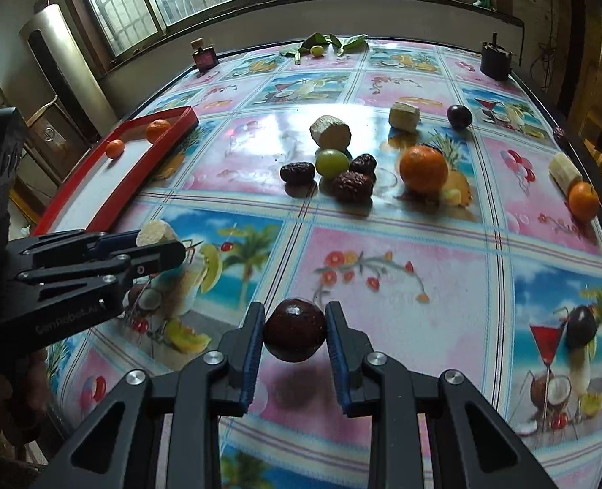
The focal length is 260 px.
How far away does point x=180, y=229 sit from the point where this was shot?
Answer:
207 mm
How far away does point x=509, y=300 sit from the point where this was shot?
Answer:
123 mm
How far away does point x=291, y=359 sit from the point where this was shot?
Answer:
109 mm
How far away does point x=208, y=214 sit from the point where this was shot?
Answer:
209 mm
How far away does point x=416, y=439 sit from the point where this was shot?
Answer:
44 mm
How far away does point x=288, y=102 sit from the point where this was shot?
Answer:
296 mm
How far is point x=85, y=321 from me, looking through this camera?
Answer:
77 mm
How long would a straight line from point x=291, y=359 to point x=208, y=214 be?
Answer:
146 mm
